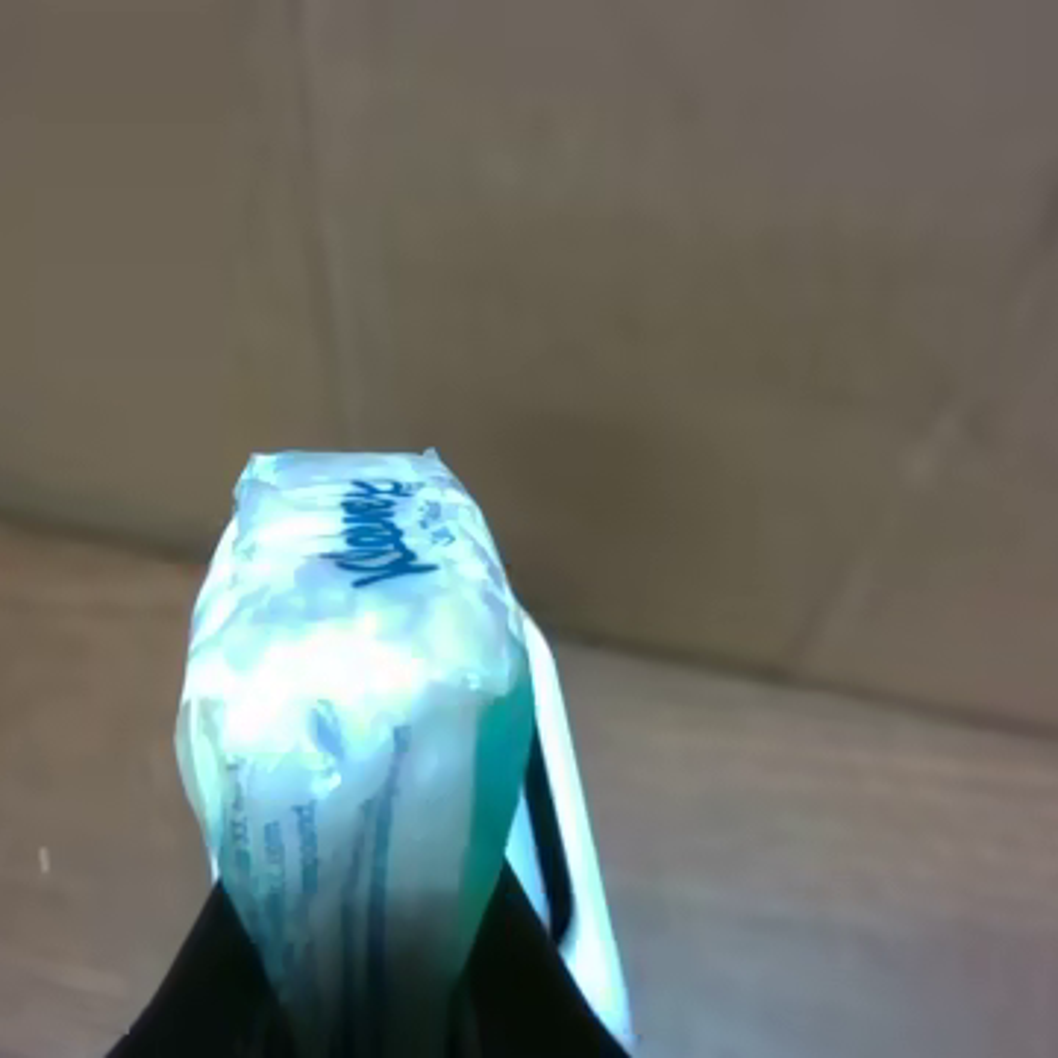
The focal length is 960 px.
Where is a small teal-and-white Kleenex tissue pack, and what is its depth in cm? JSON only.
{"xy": [357, 721], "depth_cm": 6.6}
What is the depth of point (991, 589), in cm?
25.0
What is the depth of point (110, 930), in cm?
28.2
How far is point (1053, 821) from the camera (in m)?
0.284
